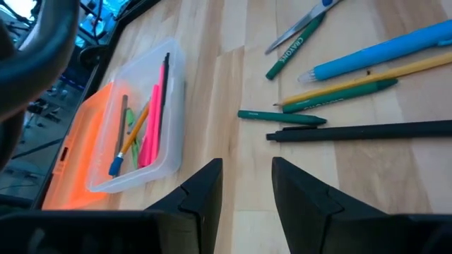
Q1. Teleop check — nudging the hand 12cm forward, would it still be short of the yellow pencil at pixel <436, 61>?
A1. No

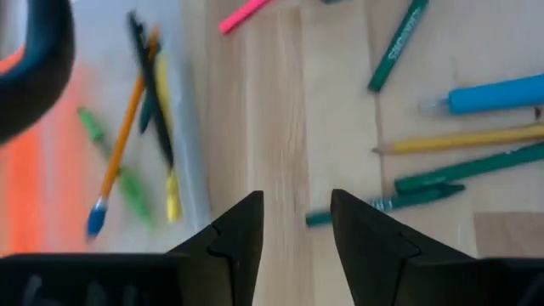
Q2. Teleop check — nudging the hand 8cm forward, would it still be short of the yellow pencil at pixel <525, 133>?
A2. No

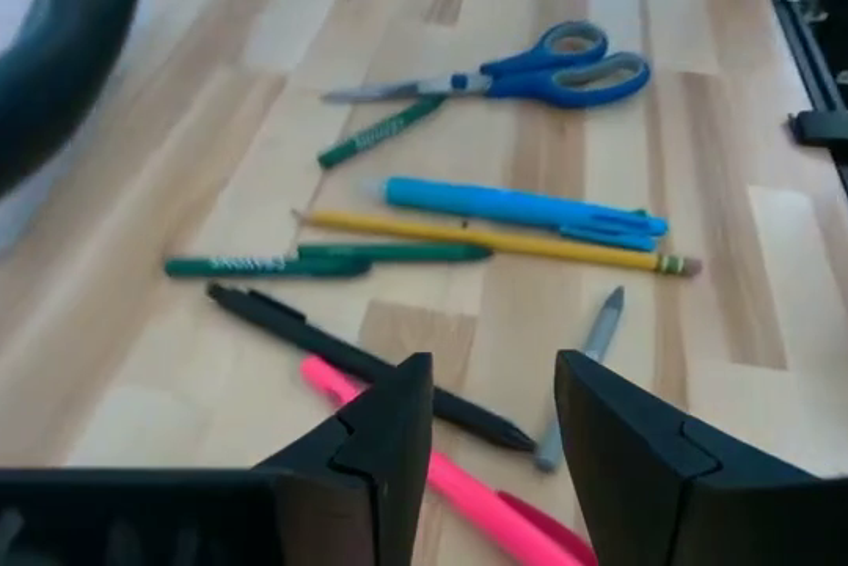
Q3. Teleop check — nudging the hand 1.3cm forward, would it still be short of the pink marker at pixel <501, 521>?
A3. Yes

